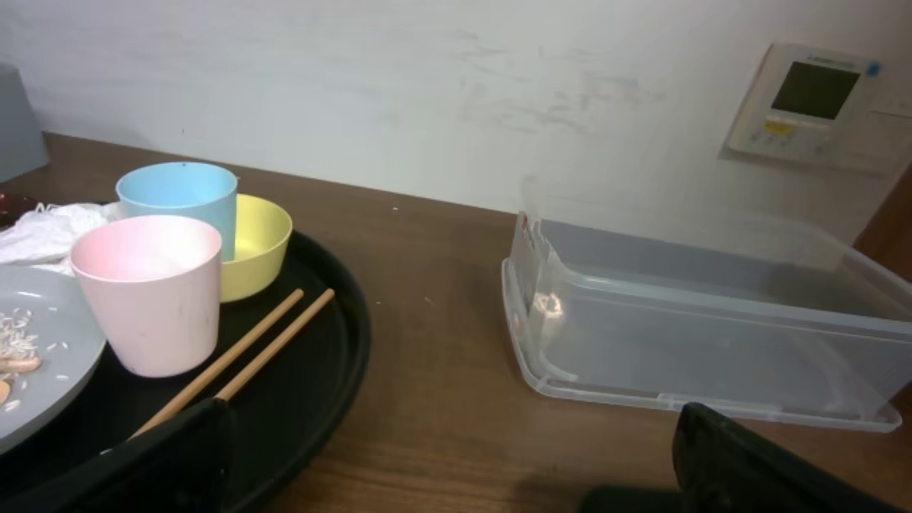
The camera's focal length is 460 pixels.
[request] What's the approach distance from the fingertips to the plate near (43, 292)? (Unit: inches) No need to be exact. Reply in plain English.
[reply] Counting only the direction the gripper points, the plate near (43, 292) is ahead of the jaw tips by 8 inches.
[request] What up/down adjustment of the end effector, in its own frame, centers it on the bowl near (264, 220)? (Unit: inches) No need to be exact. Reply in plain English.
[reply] In the gripper's own frame, the vertical correction needed to align with the bowl near (264, 220) is 3 inches down.
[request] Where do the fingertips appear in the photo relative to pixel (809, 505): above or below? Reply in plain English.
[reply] In the photo, the fingertips are above pixel (809, 505).
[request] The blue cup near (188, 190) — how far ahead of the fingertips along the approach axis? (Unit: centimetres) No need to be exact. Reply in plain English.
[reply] Along the gripper's pointing direction, the blue cup near (188, 190) lies ahead of the fingertips by 28 centimetres.
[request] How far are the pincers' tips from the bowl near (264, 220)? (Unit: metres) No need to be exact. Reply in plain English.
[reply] The gap between the jaw tips and the bowl near (264, 220) is about 0.37 metres.
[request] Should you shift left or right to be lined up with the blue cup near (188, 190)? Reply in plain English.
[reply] In this image, the blue cup near (188, 190) sits on the gripper's left.
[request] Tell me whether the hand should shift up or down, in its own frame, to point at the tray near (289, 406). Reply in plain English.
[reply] For pointing at the tray near (289, 406), the required vertical shift in the end effector's frame is down.
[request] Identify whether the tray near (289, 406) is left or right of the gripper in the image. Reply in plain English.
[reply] Relative to my fingers, the tray near (289, 406) is on my left.
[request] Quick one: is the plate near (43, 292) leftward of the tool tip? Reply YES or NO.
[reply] YES
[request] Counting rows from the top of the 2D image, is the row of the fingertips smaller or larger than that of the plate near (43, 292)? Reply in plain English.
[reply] The row number is larger for the fingertips.
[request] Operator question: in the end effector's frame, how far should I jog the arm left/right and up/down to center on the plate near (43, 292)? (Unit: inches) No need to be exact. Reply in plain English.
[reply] In the gripper's own frame, pointing the fingers straight at the plate near (43, 292) calls for a shift of 11 inches left and 3 inches down.
